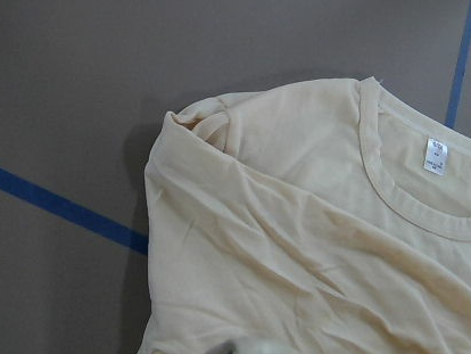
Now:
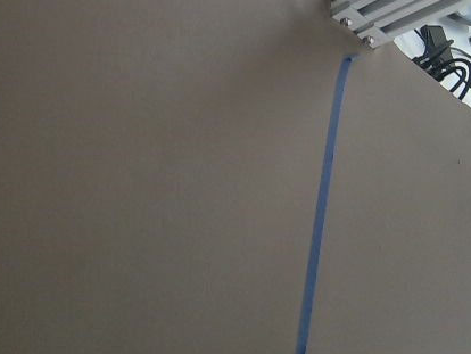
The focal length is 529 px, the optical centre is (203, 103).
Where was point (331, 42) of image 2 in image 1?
out of view
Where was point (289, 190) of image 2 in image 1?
[419, 94]
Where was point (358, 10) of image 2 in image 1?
out of view
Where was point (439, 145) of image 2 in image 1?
out of view
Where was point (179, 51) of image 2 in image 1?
out of view
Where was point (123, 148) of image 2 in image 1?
[271, 43]
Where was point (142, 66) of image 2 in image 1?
out of view
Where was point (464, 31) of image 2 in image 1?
out of view
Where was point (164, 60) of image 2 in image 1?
out of view
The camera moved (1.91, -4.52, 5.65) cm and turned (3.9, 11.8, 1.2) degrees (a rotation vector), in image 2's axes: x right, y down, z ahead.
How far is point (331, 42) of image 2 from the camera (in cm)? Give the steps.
Same point in image 1: out of view, so can't triangulate
Depth by eye ≈ 48.2 cm
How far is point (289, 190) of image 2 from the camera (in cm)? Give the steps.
Same point in image 1: (419, 94)
Lens distortion: small
With the camera's turn undone = (419, 94) rotated by (-3.9, -11.8, -1.2) degrees = (300, 126)
Shift in y = 126 − 190 = -64 px
Pixels from centre = 126 − 103 = 23 px
Depth = (focal length × move down − pixels from centre × move ahead) / shift = (529 × (-4.52) − 23 × 5.65) / (-64) = (-2391.08 − 129.95) / (-64) = -2521.03 / (-64) = 39.4 cm
